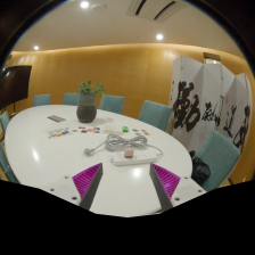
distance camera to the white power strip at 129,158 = 44.7 cm
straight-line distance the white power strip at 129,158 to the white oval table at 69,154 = 30.9 cm
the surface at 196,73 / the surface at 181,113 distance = 71.7 cm
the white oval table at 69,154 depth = 43.3 cm
